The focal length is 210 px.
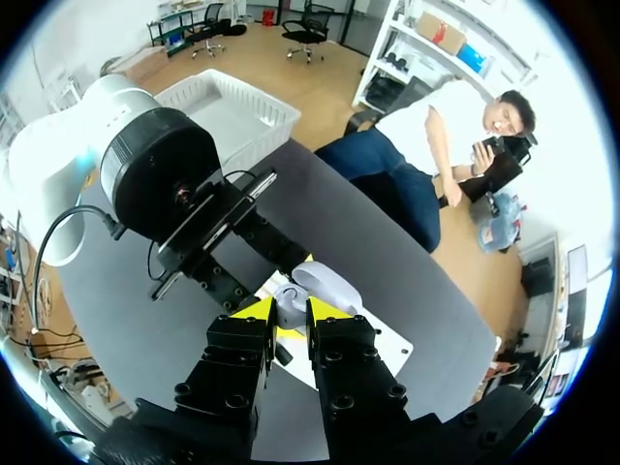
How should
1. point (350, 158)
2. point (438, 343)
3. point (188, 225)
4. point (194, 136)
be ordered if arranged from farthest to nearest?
point (350, 158), point (438, 343), point (188, 225), point (194, 136)

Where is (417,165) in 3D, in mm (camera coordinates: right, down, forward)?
(516, -264, 760)

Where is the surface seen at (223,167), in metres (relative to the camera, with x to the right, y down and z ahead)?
(-0.119, -0.093, 0.302)

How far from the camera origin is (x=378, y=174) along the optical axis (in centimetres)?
79.5

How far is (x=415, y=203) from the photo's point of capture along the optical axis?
71.8 cm

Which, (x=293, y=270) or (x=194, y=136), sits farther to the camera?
(x=293, y=270)

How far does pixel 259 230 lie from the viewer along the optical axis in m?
0.145

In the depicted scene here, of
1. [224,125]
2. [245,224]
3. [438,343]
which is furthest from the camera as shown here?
[224,125]

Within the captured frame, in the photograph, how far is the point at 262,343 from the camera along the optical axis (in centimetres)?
8.0

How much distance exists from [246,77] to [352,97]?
3.733 feet

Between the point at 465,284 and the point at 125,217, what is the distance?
185.6 centimetres

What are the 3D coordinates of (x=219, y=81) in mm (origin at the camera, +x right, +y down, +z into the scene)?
(-215, -391, 426)

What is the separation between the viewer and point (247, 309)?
4.19 inches

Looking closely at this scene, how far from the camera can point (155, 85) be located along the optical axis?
5.195 feet

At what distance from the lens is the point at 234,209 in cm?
13.3

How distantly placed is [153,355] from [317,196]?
42.8 cm

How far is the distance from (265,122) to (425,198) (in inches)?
26.60

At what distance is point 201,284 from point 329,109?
191.0 cm

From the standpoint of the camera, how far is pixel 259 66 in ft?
6.023

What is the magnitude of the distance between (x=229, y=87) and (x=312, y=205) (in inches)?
15.14

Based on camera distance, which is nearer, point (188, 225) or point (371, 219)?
point (188, 225)

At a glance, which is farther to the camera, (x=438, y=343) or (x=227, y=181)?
(x=438, y=343)

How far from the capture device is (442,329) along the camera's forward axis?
319 mm
